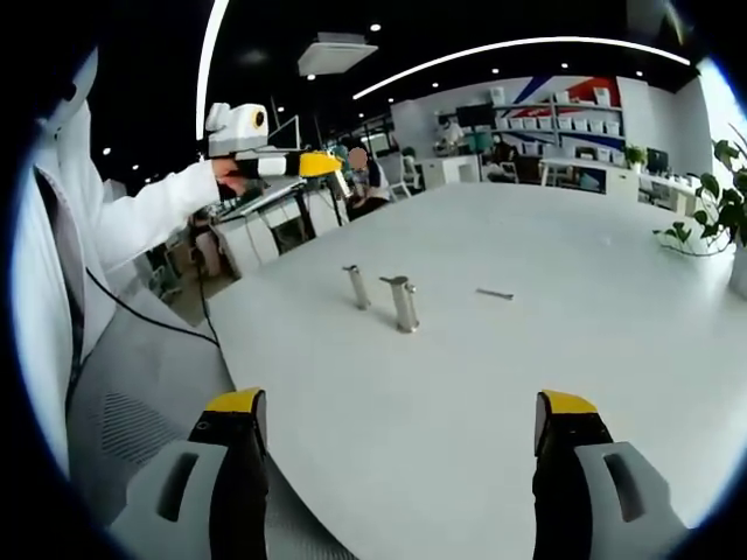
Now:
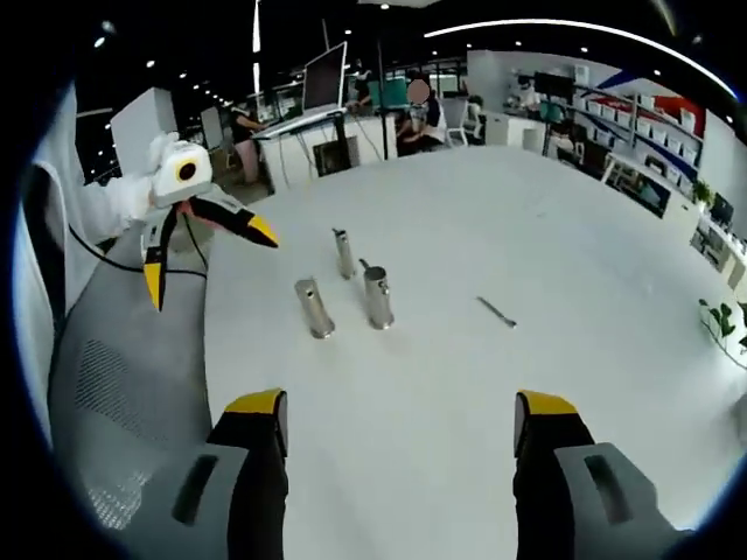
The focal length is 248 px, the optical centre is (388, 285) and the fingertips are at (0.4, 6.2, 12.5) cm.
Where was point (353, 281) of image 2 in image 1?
[370, 309]
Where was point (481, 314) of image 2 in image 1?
[485, 300]
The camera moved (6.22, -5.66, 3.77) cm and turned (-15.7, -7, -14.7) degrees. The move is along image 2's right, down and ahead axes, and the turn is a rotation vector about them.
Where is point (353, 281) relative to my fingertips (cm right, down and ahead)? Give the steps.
Match in image 1: (370, 309)
Lens distortion: small
With the camera's turn undone = (370, 309) rotated by (15.7, 7, 14.7) degrees = (403, 240)
Disparity in x = 403 - 353 = 50 px
Pixels from centre = 403 - 388 = 15 px
Depth = (focal length * move right - pixels from centre * move ahead) / disparity = (248 * 6.22 - 15 * 3.77) / 50 = (1542.56 - 56.55) / 50 = 1486.01 / 50 = 29.7 cm
Right of the camera = (x - centre x) * depth / focal length = (353 - 388) * 29.7 / 248 = -4.2 cm
Down from the camera = (y - centre y) * depth / focal length = (281 - 285) * 29.7 / 248 = -0.5 cm
Offset = (right, down, depth) - fingertips = (-4.2, -0.5, 29.7) - (0.4, 6.2, 12.5) = (-4.6, -6.7, 17.2) cm
Is that point where the fingertips would close? no
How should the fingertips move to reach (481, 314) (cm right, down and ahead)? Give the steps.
Match in image 1: (485, 300)
Lens distortion: small
With the camera's turn undone = (485, 300) rotated by (15.7, 7, 14.7) degrees = (524, 261)
Disparity in y = 261 - 314 = -53 px
Pixels from centre = 261 - 285 = -24 px
Depth = (focal length * move down - pixels from centre * move ahead) / disparity = (248 * (-5.66) - (-24) * 3.77) / (-53) = (-1403.68 - (-90.48)) / (-53) = -1313.2 / (-53) = 24.8 cm
Right of the camera ~ 9.9 cm
Down from the camera ~ 3.1 cm
Offset = (right, down, depth) - fingertips = (9.9, 3.1, 24.8) - (0.4, 6.2, 12.5) = (9.5, -3.1, 12.3) cm
Is that point where the fingertips would close? no
